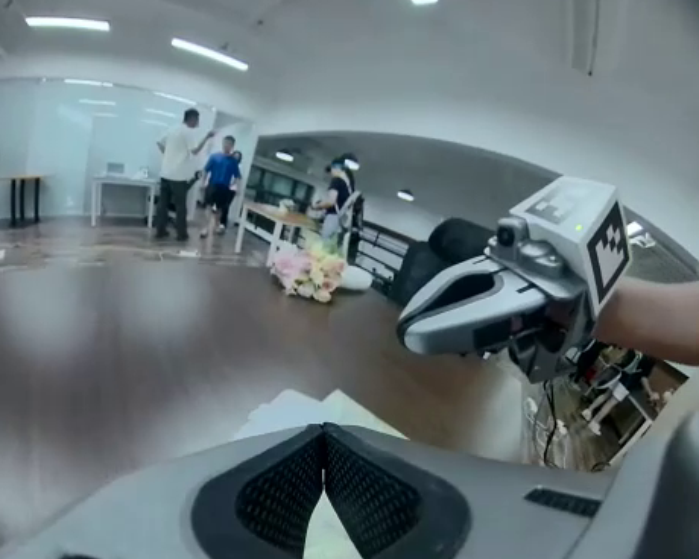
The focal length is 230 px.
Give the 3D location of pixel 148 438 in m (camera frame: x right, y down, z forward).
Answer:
(-0.190, 0.150, 0.137)

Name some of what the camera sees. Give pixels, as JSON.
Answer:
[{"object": "pack", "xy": [332, 549]}]

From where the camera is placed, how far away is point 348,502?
67mm

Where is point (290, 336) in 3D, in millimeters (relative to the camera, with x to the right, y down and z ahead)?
(-108, 106, 409)

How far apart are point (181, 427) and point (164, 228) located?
368.8 centimetres

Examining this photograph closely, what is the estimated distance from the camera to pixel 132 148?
262.7 cm

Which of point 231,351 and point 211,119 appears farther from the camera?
point 211,119

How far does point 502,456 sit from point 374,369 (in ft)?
0.922

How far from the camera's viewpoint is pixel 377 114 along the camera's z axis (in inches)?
107.79

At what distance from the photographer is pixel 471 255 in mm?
840

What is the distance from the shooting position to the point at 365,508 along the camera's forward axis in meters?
0.059

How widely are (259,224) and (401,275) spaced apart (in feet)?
12.472

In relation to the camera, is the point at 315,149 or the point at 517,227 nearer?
the point at 517,227

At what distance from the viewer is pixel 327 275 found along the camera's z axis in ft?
2.015

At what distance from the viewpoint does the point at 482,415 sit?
1.281 ft

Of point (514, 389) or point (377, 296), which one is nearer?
point (514, 389)

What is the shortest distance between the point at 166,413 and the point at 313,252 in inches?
19.50

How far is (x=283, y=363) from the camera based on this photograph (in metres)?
0.330
